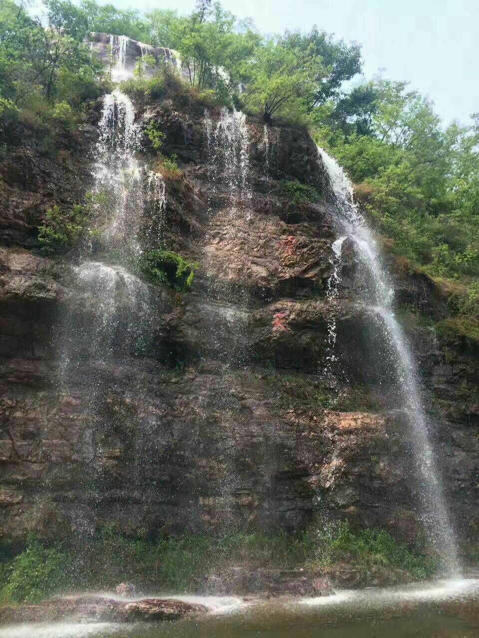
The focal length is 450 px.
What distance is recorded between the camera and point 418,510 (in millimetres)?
12555

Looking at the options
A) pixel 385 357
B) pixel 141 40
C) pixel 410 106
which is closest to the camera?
pixel 385 357

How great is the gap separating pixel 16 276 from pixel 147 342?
3.85 metres

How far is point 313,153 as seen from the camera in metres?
20.2

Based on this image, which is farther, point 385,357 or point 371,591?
point 385,357

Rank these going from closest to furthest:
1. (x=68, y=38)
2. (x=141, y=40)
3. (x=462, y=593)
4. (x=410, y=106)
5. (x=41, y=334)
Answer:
(x=462, y=593)
(x=41, y=334)
(x=68, y=38)
(x=410, y=106)
(x=141, y=40)

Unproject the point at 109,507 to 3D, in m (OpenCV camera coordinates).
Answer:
(-3.14, 4.54, 10.88)

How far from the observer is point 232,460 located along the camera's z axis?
11.9 metres

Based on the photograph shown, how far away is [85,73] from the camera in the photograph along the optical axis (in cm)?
1870

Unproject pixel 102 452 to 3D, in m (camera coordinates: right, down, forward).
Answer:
(-3.41, 3.31, 11.23)

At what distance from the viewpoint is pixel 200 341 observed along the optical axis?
1339 cm

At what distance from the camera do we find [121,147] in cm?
1759

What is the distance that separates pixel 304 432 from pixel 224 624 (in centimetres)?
559

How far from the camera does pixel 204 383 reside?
42.1 feet

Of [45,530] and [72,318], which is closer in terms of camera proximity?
[45,530]

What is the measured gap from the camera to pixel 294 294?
15.2 meters

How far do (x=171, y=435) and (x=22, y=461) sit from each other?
3.59 meters

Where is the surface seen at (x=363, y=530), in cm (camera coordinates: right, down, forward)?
(325, 551, 1180)

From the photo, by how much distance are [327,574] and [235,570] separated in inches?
84.8

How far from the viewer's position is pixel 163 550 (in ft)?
34.9

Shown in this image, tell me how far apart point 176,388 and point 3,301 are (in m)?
4.98

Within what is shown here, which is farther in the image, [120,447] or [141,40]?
[141,40]

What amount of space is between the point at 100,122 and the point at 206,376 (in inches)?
457
